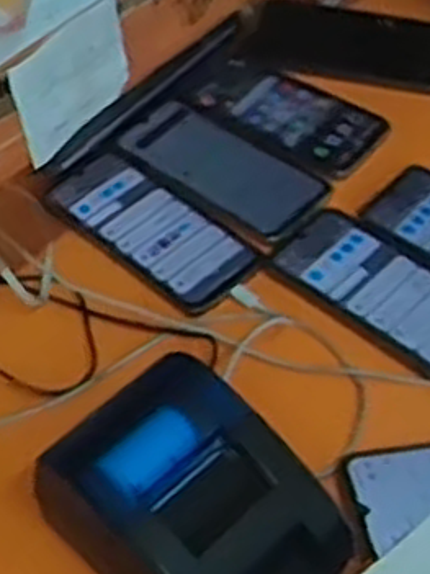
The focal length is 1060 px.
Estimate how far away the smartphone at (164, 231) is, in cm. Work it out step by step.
Opposite edges: (72, 170), (233, 289)
Physical size across the line of sight ≈ 15.1 cm
Size in pixels = √((233 − 72)² + (289 − 170)²) = 200 px
Depth = focal length × physical size ÷ size in pixels = 1060 × 15.1 ÷ 200 = 80.0 cm
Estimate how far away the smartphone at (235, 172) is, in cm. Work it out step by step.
Opposite edges: (133, 125), (302, 219)
Physical size across the line of sight ≈ 15.4 cm
Size in pixels = √((302 − 133)² + (219 − 125)²) = 193 px
Depth = focal length × physical size ÷ size in pixels = 1060 × 15.4 ÷ 193 = 84.6 cm
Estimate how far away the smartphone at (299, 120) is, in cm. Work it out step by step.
Opposite edges: (197, 71), (369, 156)
Physical size across the line of sight ≈ 16.0 cm
Size in pixels = √((369 − 197)² + (156 − 71)²) = 192 px
Depth = focal length × physical size ÷ size in pixels = 1060 × 16.0 ÷ 192 = 88.3 cm
